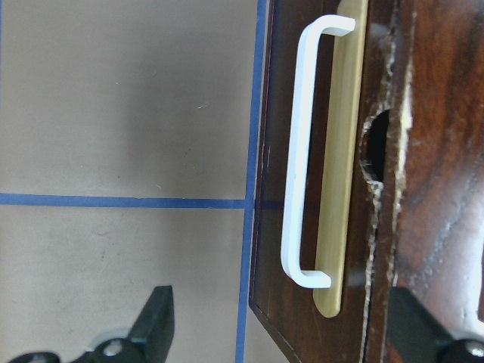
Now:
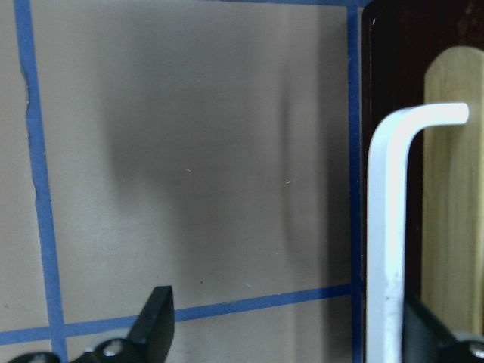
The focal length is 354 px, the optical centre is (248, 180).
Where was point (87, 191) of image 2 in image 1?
[31, 85]
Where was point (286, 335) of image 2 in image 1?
[187, 234]
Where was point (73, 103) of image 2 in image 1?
[29, 12]
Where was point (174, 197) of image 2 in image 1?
[103, 103]
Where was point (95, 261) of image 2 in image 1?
[31, 143]
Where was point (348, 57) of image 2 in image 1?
[257, 17]
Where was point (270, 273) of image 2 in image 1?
[178, 179]
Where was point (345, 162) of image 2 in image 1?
[248, 100]
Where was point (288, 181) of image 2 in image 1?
[200, 107]
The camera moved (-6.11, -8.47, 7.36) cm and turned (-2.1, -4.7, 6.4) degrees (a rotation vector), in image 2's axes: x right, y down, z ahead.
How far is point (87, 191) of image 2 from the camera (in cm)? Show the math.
In image 1: (31, 85)
Lens distortion: small
Corrected for the turn = (31, 85) rotated by (2.1, 4.7, -6.4) degrees = (58, 98)
Disparity in y = 98 - 191 = -93 px
Pixels from centre = 98 - 180 = -82 px
Depth = (focal length · move down - pixels from centre · move ahead) / disparity = (354 · (-8.47) - (-82) · 7.36) / (-93) = (-2998.38 - (-603.52)) / (-93) = -2394.86 / (-93) = 25.8 cm
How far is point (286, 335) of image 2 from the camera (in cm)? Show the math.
In image 1: (187, 234)
Lens distortion: small
Corrected for the turn = (187, 234) rotated by (2.1, 4.7, -6.4) degrees = (222, 225)
Disparity in y = 225 - 335 = -110 px
Pixels from centre = 225 - 180 = 45 px
Depth = (focal length · move down - pixels from centre · move ahead) / disparity = (354 · (-8.47) - 45 · 7.36) / (-110) = (-2998.38 - 331.2) / (-110) = -3329.58 / (-110) = 30.3 cm
